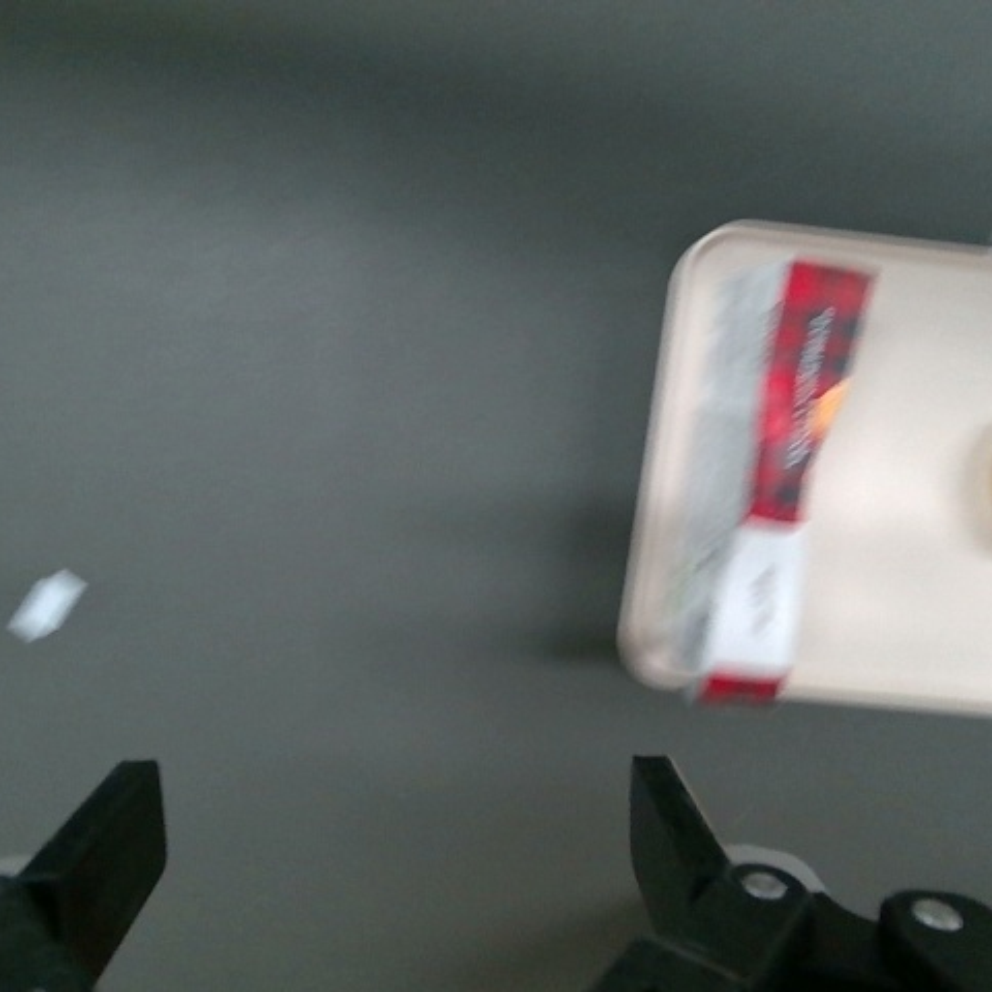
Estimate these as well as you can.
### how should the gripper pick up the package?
gently, across its narrow width, without crushing it

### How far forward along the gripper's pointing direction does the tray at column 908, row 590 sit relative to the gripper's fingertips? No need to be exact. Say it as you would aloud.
thirty-two centimetres

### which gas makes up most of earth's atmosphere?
nitrogen

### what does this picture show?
it's a blurry view past a black gripper of a grey surface with a packaged item on a pale tray.

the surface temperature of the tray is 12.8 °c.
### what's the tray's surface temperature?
12.8 °c

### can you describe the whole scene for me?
a cream tray with rounded corners sits on a dark grey surface, with a clear and red package lying along its left side. a small white piece of something is off to the left on the surface. black gripper fingers poke in from the bottom, and the shot is a bit blurry.

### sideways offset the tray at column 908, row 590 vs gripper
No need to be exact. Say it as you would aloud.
right by twenty-nine centimetres

